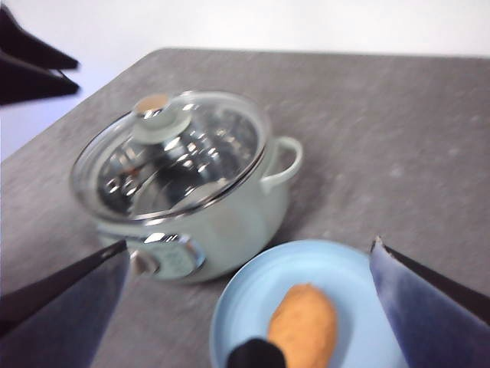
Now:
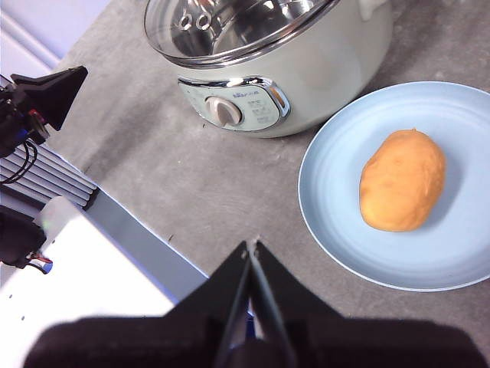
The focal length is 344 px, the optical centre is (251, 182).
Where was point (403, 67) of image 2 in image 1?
[299, 225]
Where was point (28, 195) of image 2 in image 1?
out of view
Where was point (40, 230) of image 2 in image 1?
out of view
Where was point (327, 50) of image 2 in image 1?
[237, 215]
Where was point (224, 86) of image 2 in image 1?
[143, 241]
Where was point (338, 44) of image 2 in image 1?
[246, 210]
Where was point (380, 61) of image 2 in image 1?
[280, 221]
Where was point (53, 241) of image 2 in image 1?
out of view
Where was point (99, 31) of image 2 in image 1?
[18, 162]
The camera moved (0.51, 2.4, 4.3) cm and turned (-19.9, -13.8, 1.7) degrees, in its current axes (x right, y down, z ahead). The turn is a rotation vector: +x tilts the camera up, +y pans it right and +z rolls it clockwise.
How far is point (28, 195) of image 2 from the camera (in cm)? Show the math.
Match in image 1: out of view, so can't triangulate
Estimated depth ≈ 149.7 cm
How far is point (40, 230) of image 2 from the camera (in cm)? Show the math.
Match in image 1: out of view, so can't triangulate
Estimated depth ≈ 51.1 cm
